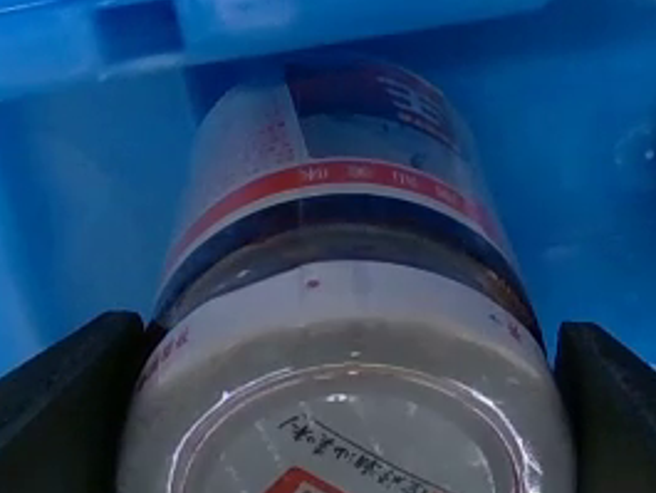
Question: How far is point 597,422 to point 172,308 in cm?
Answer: 5.7

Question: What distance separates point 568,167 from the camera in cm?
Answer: 24.2

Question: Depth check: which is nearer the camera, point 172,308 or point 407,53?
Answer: point 172,308

